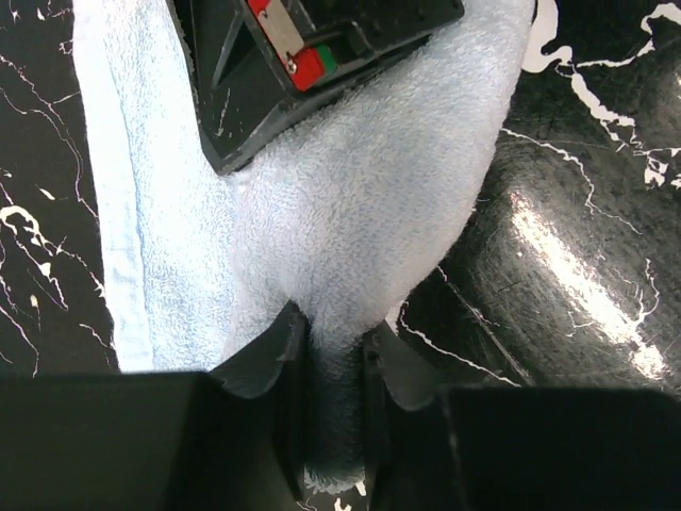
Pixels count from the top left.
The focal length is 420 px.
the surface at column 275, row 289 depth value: 13.6 centimetres
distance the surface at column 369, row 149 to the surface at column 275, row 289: 5.5 centimetres
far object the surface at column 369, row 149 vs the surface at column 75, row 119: The surface at column 75, row 119
